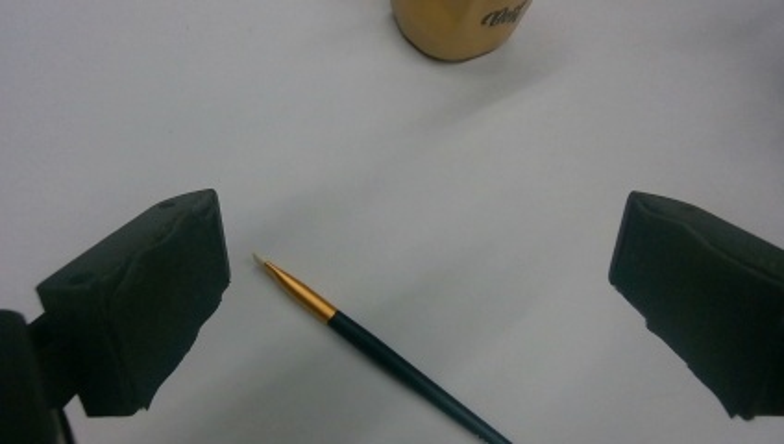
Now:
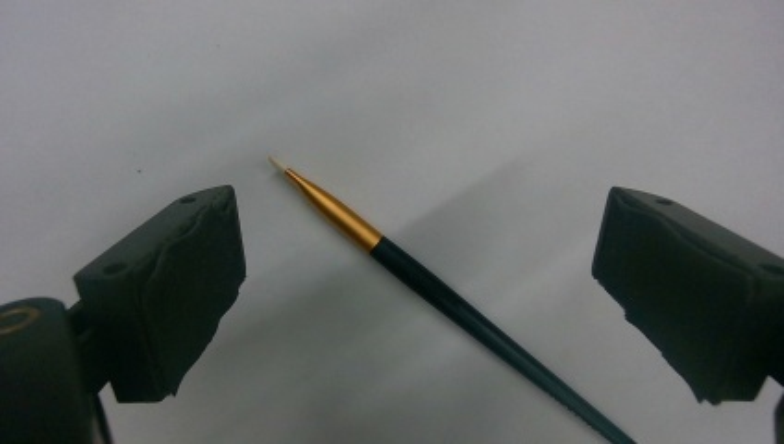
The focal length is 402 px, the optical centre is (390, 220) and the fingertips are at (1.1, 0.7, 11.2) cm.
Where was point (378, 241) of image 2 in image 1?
[333, 313]
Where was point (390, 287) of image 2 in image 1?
[346, 353]
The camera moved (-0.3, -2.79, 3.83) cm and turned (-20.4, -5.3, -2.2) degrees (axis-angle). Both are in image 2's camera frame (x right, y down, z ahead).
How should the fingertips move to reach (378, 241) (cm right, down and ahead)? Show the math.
Match in image 1: (333, 313)
Lens distortion: small
Without the rotation = (333, 313) rotated by (20.4, 5.3, 2.2) degrees = (371, 166)
Parallax in y = 166 - 241 = -75 px
Pixels from centre = 166 - 220 = -54 px
Depth = (focal length * move down - pixels from centre * move ahead) / parallax = (402 * (-2.79) - (-54) * 3.83) / (-75) = (-1121.58 - (-206.82)) / (-75) = -914.76 / (-75) = 12.2 cm
Right of the camera = (x - centre x) * depth / focal length = (378 - 390) * 12.2 / 402 = -0.4 cm
Down from the camera = (y - centre y) * depth / focal length = (241 - 220) * 12.2 / 402 = 0.6 cm
From the fingertips = (right, down, depth) - fingertips = (-0.4, 0.6, 12.2) - (1.1, 0.7, 11.2) = (-1.5, -0.1, 1.0) cm
Between the fingers? maybe
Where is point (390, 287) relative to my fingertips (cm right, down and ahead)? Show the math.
Match in image 1: (346, 353)
Lens distortion: small
Without the rotation = (346, 353) rotated by (20.4, 5.3, 2.2) degrees = (383, 204)
Parallax in y = 204 - 287 = -83 px
Pixels from centre = 204 - 220 = -16 px
Depth = (focal length * move down - pixels from centre * move ahead) / parallax = (402 * (-2.79) - (-16) * 3.83) / (-83) = (-1121.58 - (-61.28)) / (-83) = -1060.3 / (-83) = 12.8 cm
Right of the camera = (x - centre x) * depth / focal length = (390 - 390) * 12.8 / 402 = 0.0 cm
Down from the camera = (y - centre y) * depth / focal length = (287 - 220) * 12.8 / 402 = 2.1 cm
From the fingertips = (right, down, depth) - fingertips = (0.0, 2.1, 12.8) - (1.1, 0.7, 11.2) = (-1.1, 1.4, 1.6) cm
Between the fingers? no
